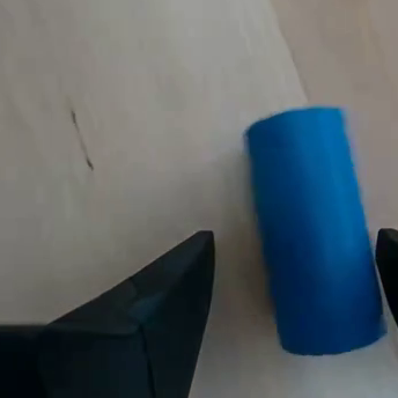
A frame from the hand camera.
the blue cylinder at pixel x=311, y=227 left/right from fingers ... 0.003m right
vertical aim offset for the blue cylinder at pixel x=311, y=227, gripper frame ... 0.014m up
